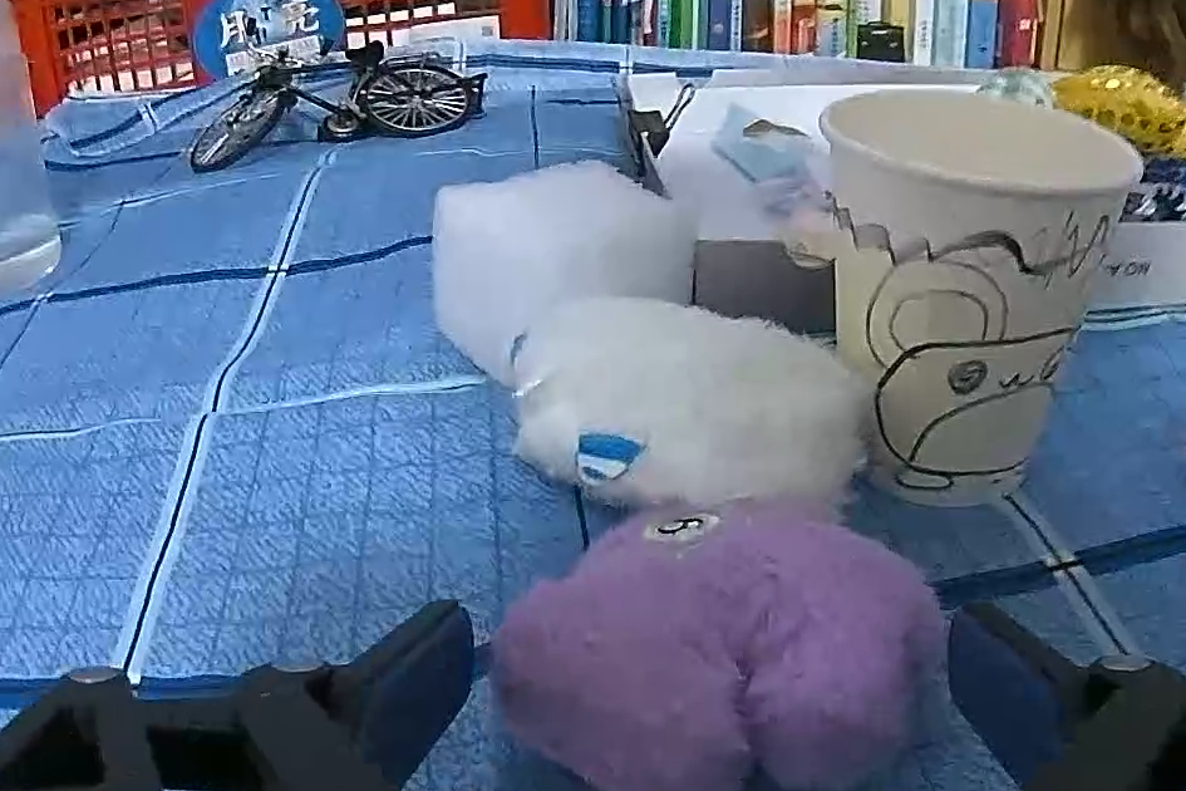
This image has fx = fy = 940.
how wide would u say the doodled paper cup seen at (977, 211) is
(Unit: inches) about 2.4 inches
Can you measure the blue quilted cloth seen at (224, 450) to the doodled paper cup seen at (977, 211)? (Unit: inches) about 8.2 inches
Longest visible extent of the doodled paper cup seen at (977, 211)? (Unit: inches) about 4.1 inches
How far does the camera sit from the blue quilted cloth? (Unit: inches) about 9.4 inches
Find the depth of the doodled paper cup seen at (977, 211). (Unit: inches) about 7.3 inches
